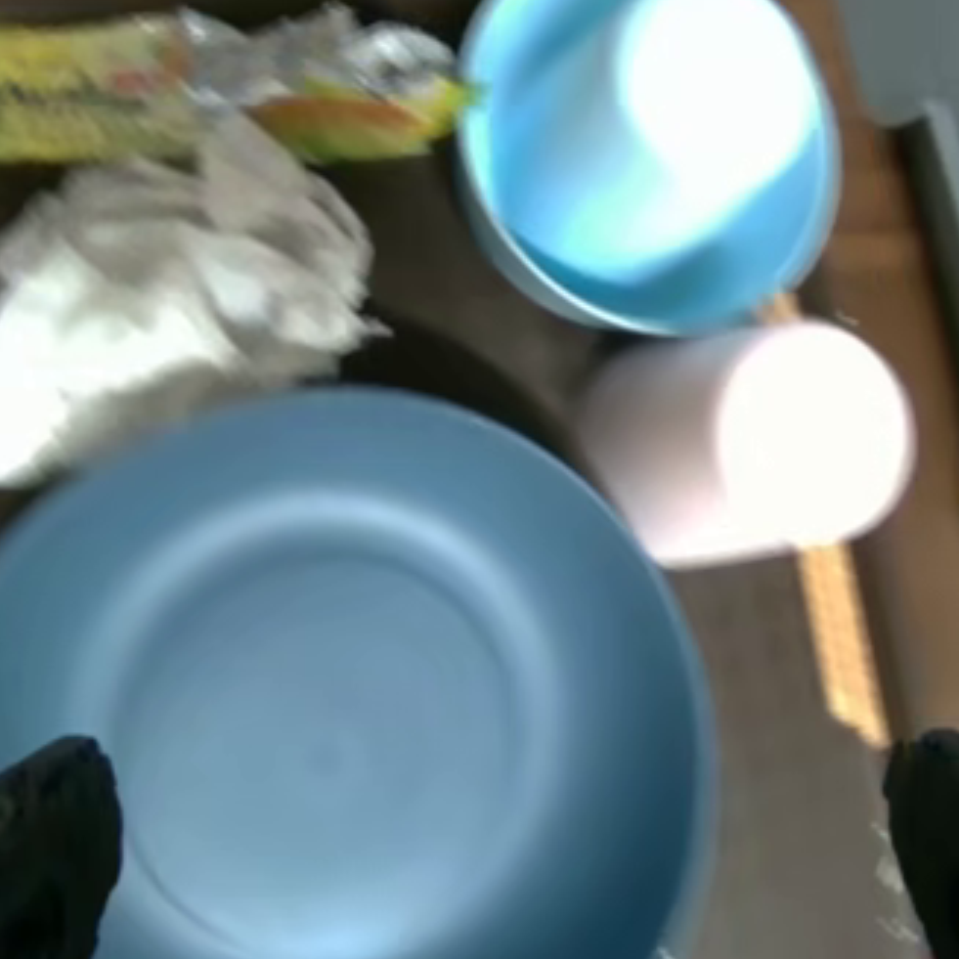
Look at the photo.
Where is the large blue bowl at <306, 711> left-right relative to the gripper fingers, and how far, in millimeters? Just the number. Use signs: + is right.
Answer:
-57
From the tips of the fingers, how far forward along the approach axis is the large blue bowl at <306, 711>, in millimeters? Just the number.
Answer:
147
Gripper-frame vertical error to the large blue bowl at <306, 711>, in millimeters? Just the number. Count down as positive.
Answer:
121
